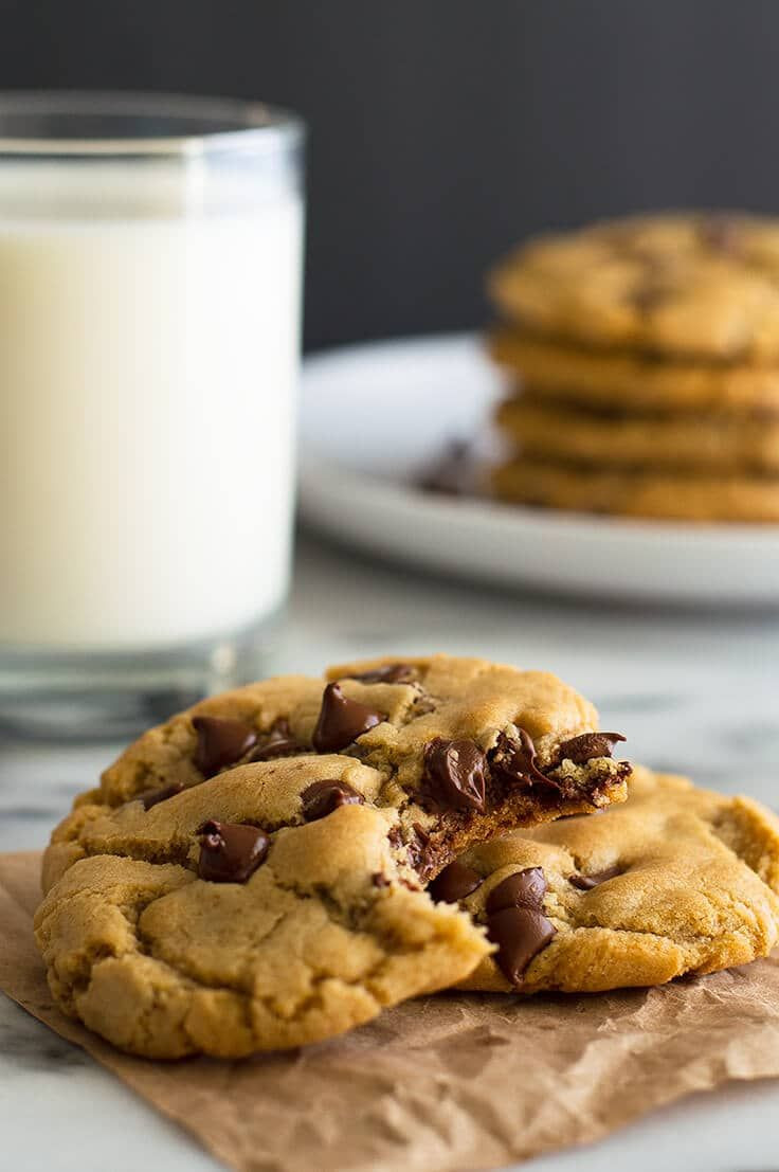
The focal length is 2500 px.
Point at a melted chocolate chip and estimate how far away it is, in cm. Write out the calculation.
Pixel: (518, 921)
Edges: (513, 984), (526, 867)
Size in the image = √((526 − 513)² + (984 − 867)²) = 118 px
Real size ≈ 1.6 cm
Distance from the camera = focal length × real size / size in the image = 2500 × 1.6 / 118 = 33.9 cm
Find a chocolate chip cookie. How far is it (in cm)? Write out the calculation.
Pixel: (304, 847)
Edges: (51, 978), (590, 707)
Size in the image = √((590 − 51)² + (978 − 707)²) = 603 px
Real size ≈ 8.2 cm
Distance from the camera = focal length × real size / size in the image = 2500 × 8.2 / 603 = 34.0 cm
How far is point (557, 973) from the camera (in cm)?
34.3
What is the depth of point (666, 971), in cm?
34.4
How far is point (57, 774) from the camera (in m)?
0.433
